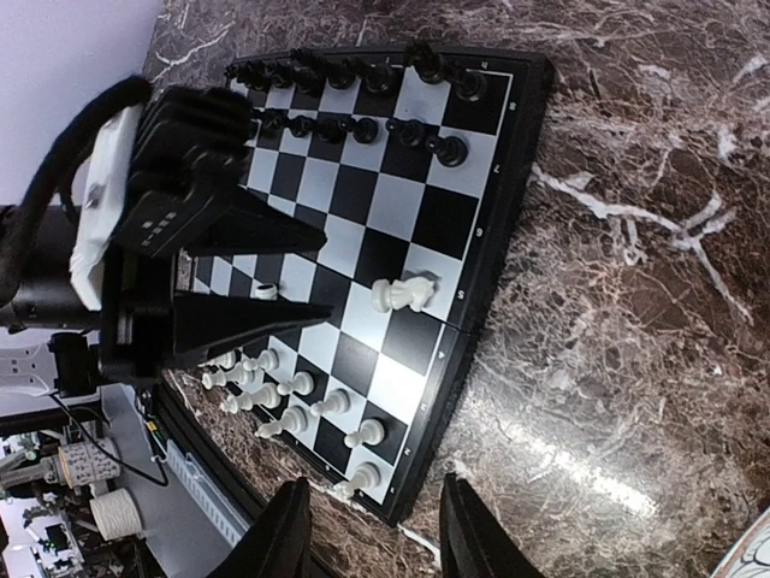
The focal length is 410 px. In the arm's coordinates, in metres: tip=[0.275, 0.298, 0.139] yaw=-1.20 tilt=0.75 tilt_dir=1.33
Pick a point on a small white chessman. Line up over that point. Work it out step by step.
Small white chessman: at (413, 292)
Going straight down, the gripper lands at: (530, 383)
Offset right in the image ≈ -0.056 m
Offset up in the image ≈ 0.046 m
Image right, in the arm's axes = (cos(yaw), sin(yaw)) = (cos(-1.20), sin(-1.20)) = (0.362, -0.932)
Image up, in the arm's axes = (-sin(yaw), cos(yaw)) = (0.932, 0.362)
Move = offset right * image right + offset up * image up = -0.056 * (0.362, -0.932) + 0.046 * (0.932, 0.362) = (0.023, 0.069) m
Goal = tip + move = (0.275, 0.298) + (0.023, 0.069) = (0.298, 0.367) m
Length of the move = sqrt(0.023^2 + 0.069^2) = 0.073 m
Lined up already (within 0.02 m)? 0.073 >= 0.02, so no
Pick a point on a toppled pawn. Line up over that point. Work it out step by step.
Toppled pawn: at (450, 151)
Going straight down, the gripper lands at: (530, 383)
Offset right in the image ≈ -0.030 m
Offset up in the image ≈ 0.114 m
Image right, in the arm's axes = (cos(yaw), sin(yaw)) = (cos(-1.20), sin(-1.20)) = (0.362, -0.932)
Image up, in the arm's axes = (-sin(yaw), cos(yaw)) = (0.932, 0.362)
Move = offset right * image right + offset up * image up = -0.030 * (0.362, -0.932) + 0.114 * (0.932, 0.362) = (0.095, 0.069) m
Goal = tip + move = (0.275, 0.298) + (0.095, 0.069) = (0.370, 0.367) m
Length of the move = sqrt(0.095^2 + 0.069^2) = 0.117 m
Lined up already (within 0.02 m)? 0.117 >= 0.02, so no
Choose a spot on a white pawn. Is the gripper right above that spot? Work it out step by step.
White pawn: at (369, 434)
Going straight down, the gripper lands at: (530, 383)
Offset right in the image ≈ -0.084 m
Offset up in the image ≈ -0.037 m
Image right, in the arm's axes = (cos(yaw), sin(yaw)) = (cos(-1.20), sin(-1.20)) = (0.362, -0.932)
Image up, in the arm's axes = (-sin(yaw), cos(yaw)) = (0.932, 0.362)
Move = offset right * image right + offset up * image up = -0.084 * (0.362, -0.932) + (-0.037) * (0.932, 0.362) = (-0.065, 0.065) m
Goal = tip + move = (0.275, 0.298) + (-0.065, 0.065) = (0.210, 0.363) m
Length of the move = sqrt((-0.065)^2 + 0.065^2) = 0.092 m
Lined up (within 0.02 m)? 0.092 >= 0.02, so no
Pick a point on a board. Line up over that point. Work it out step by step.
Board: at (400, 216)
Going straight down, the gripper lands at: (530, 383)
Offset right in the image ≈ -0.067 m
Offset up in the image ≈ 0.086 m
Image right, in the arm's axes = (cos(yaw), sin(yaw)) = (cos(-1.20), sin(-1.20)) = (0.362, -0.932)
Image up, in the arm's axes = (-sin(yaw), cos(yaw)) = (0.932, 0.362)
Move = offset right * image right + offset up * image up = -0.067 * (0.362, -0.932) + 0.086 * (0.932, 0.362) = (0.056, 0.094) m
Goal = tip + move = (0.275, 0.298) + (0.056, 0.094) = (0.331, 0.392) m
Length of the move = sqrt(0.056^2 + 0.094^2) = 0.109 m
Lined up already (within 0.02 m)? 0.109 >= 0.02, so no
